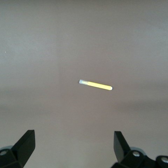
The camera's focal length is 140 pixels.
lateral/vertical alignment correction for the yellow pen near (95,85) Right: 5.6 cm, up: 1.3 cm.
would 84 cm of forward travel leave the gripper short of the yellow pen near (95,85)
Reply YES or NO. NO.
